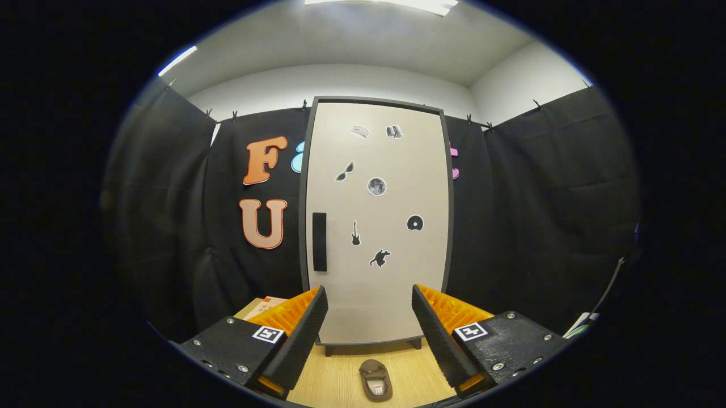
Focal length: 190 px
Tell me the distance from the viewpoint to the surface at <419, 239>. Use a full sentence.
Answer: In this image, the depth of the surface at <419, 239> is roughly 418 millimeters.
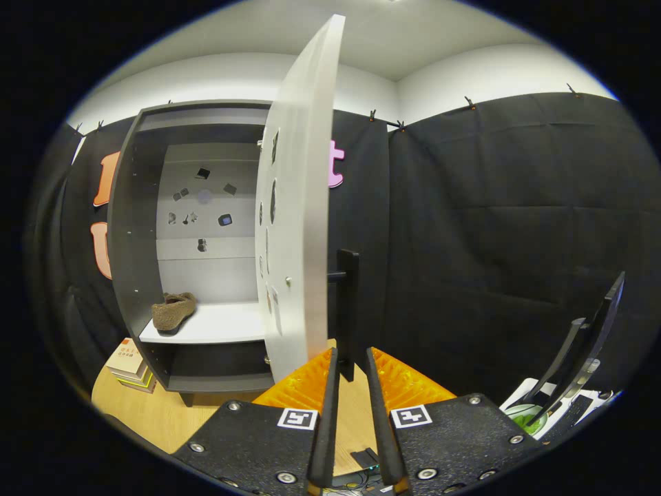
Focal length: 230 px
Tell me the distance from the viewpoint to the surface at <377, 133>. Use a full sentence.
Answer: In this image, the depth of the surface at <377, 133> is roughly 976 millimeters.
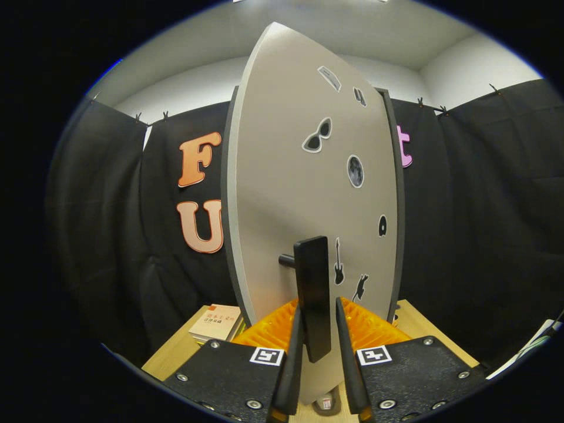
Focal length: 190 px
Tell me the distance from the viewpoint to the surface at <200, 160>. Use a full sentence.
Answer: In this image, the depth of the surface at <200, 160> is roughly 831 millimeters.
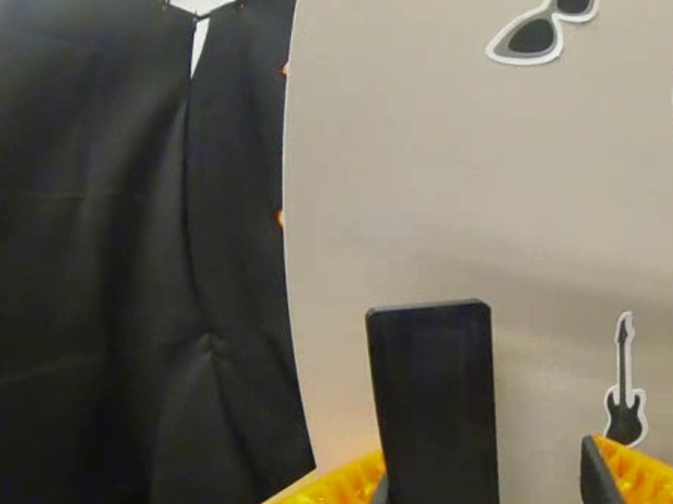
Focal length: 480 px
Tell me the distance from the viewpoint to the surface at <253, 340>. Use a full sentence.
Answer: In this image, the depth of the surface at <253, 340> is roughly 937 millimeters.
